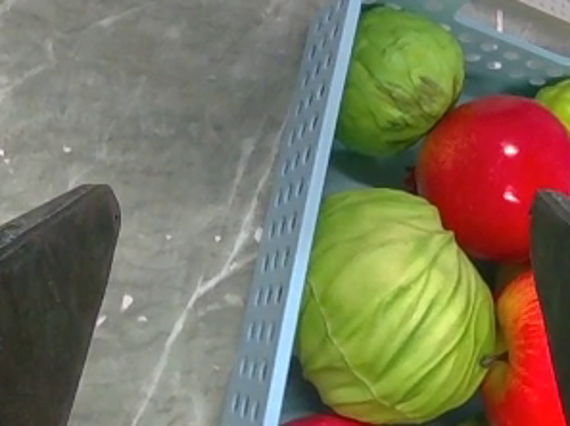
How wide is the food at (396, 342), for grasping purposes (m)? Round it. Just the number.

0.08

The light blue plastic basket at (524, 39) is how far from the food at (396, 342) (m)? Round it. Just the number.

0.18

